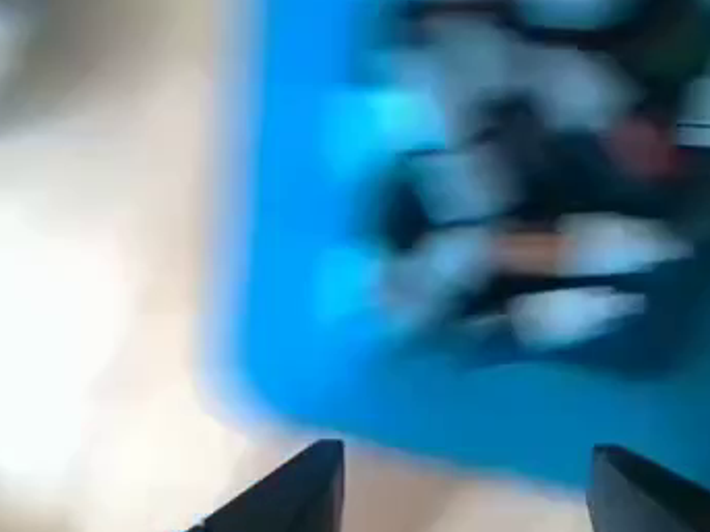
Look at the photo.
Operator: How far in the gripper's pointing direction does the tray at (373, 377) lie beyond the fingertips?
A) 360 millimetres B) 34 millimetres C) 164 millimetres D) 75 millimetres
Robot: D
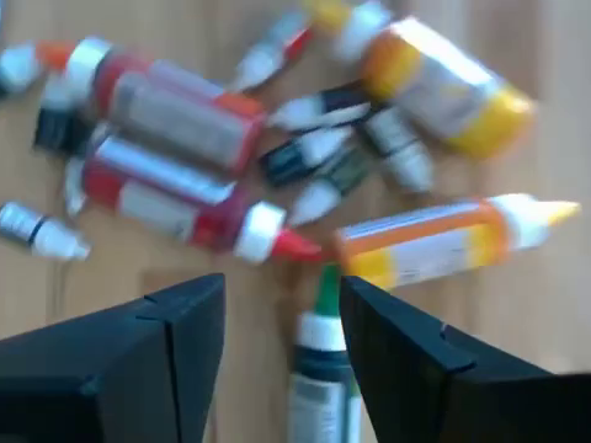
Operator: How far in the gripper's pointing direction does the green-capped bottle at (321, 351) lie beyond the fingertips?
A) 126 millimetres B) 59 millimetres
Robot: B
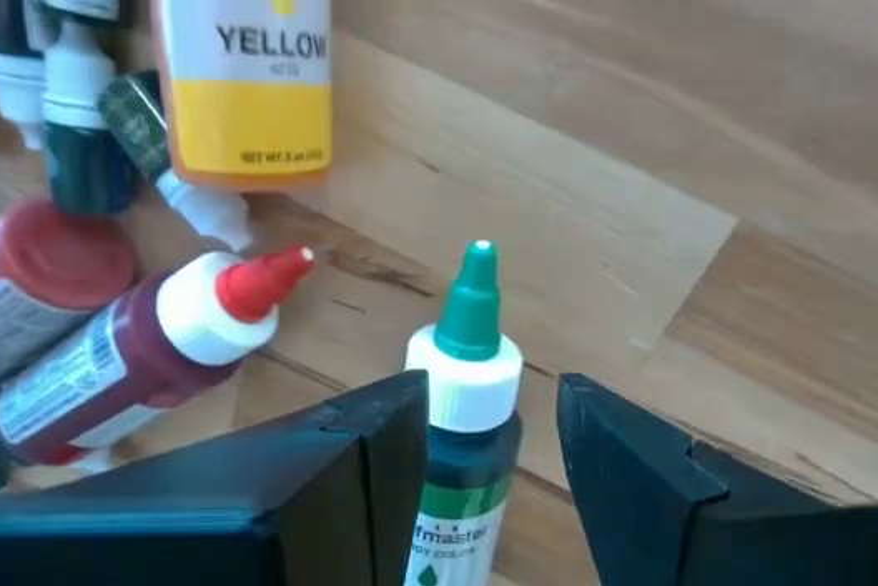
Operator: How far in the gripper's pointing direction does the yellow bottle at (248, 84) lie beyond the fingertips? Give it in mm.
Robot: 16 millimetres.
